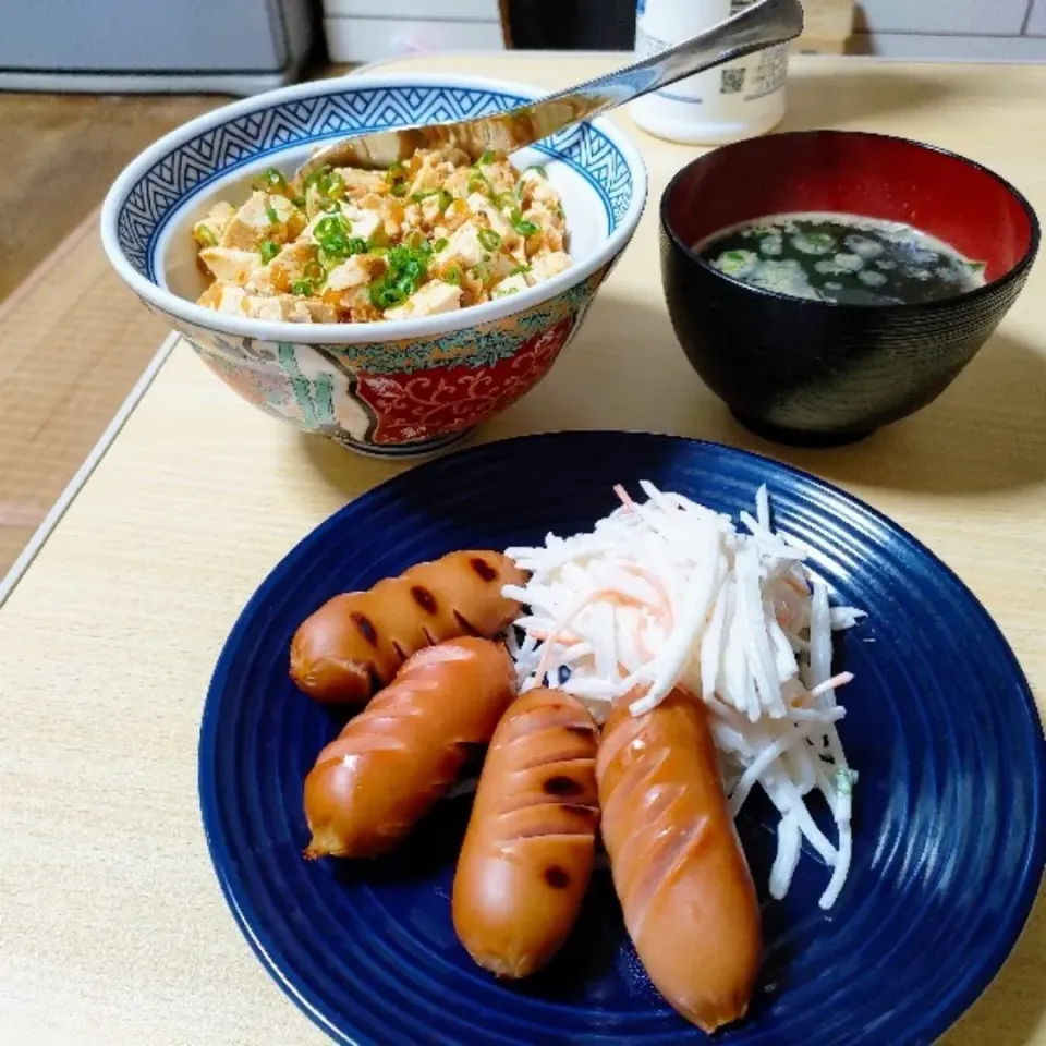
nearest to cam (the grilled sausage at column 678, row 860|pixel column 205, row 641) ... The grilled sausage at column 678, row 860.
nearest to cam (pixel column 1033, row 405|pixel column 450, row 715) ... Pixel column 450, row 715.
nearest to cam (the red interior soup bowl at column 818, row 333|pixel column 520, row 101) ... The red interior soup bowl at column 818, row 333.
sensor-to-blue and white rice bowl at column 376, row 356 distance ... 438 mm.
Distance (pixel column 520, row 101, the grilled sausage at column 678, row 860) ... 267 mm.
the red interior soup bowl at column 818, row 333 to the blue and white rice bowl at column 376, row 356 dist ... 122 mm.
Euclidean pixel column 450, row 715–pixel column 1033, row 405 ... 237 mm.
